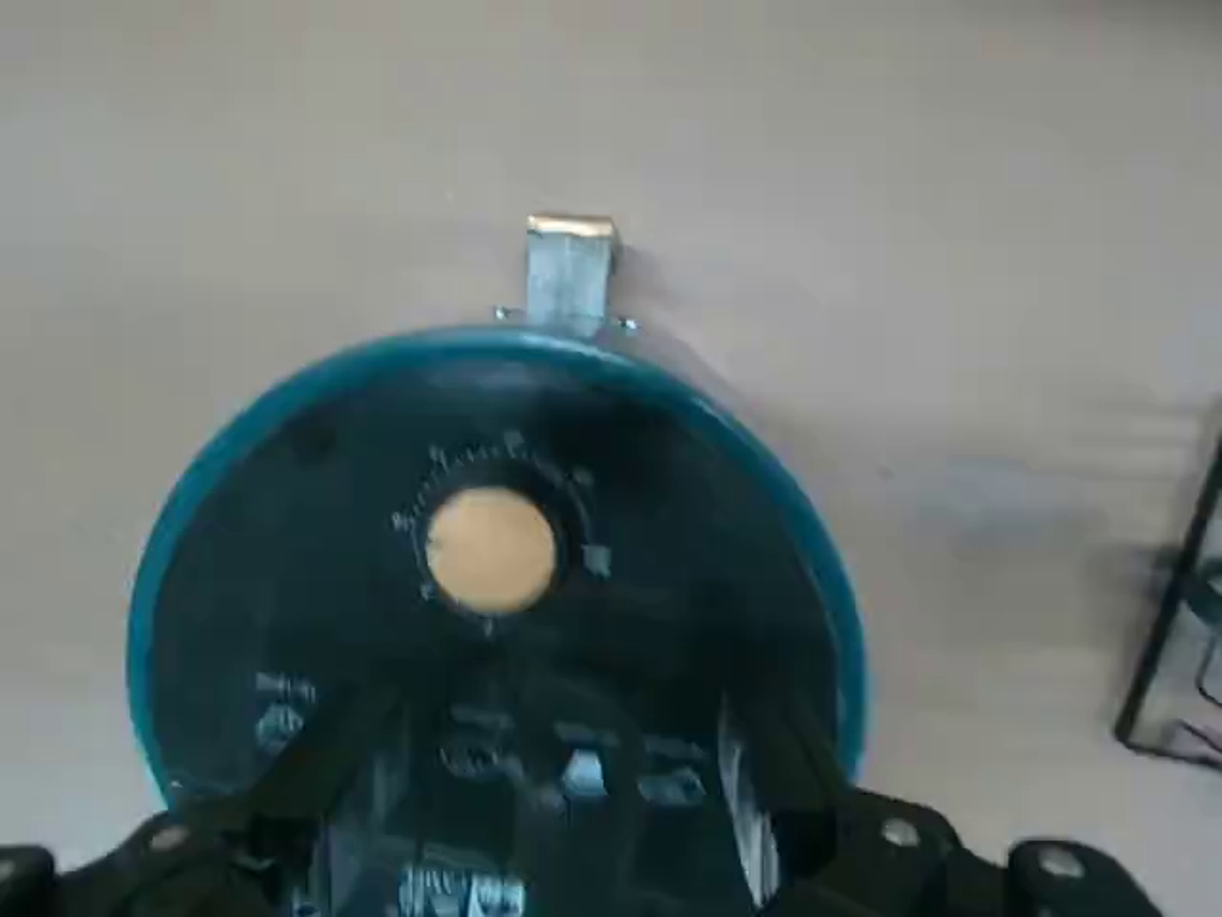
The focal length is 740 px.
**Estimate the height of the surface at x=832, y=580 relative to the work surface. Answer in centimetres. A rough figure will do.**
Its height is 26 centimetres.

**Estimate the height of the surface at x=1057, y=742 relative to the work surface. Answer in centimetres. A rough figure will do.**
Its height is 0 centimetres.

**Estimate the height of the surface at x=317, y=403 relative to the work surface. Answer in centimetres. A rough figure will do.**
Its height is 26 centimetres.

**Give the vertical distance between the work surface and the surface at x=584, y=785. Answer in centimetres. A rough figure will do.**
Its height is 26 centimetres.

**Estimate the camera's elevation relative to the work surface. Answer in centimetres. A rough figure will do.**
It's 45 centimetres up.

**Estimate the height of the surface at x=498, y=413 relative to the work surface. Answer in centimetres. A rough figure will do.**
Its height is 26 centimetres.

